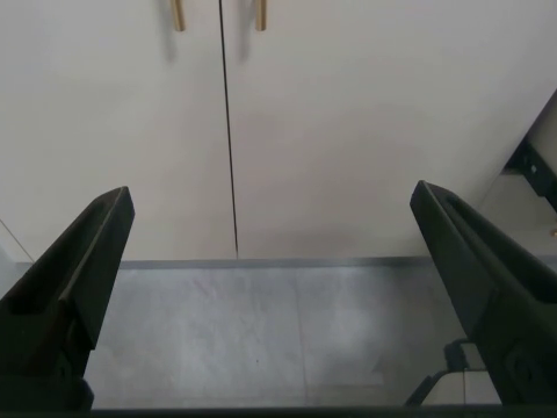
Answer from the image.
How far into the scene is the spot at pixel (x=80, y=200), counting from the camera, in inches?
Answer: 21.5 in from the camera.
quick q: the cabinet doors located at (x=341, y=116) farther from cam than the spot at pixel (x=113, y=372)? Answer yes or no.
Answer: no
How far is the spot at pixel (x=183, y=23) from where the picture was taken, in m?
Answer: Somewhere near 0.364 m.
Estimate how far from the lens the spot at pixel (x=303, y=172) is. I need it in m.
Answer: The spot at pixel (x=303, y=172) sits about 0.537 m away.
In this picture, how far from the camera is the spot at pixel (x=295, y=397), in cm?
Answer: It's roughly 64.7 cm from the lens.
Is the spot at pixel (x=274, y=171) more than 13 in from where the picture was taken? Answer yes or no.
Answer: yes
